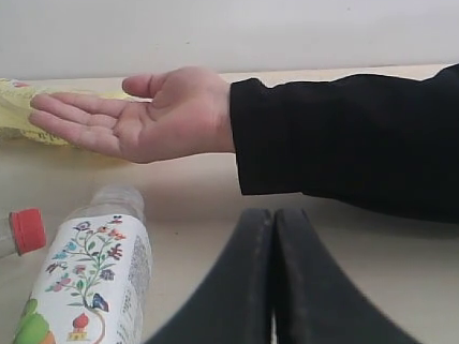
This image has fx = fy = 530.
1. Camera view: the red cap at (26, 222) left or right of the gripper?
Left
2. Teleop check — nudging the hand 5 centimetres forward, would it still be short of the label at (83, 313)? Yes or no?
Yes
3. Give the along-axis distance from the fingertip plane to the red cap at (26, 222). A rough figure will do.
24 centimetres
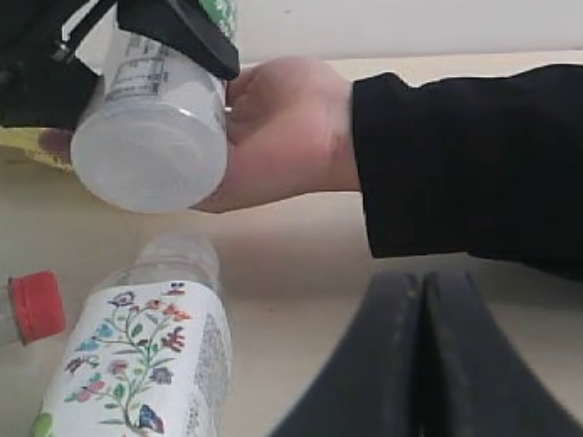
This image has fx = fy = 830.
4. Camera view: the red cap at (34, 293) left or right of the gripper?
Left
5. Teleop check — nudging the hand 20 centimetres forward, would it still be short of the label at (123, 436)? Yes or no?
No
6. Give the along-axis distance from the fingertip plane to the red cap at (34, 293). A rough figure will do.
24 centimetres
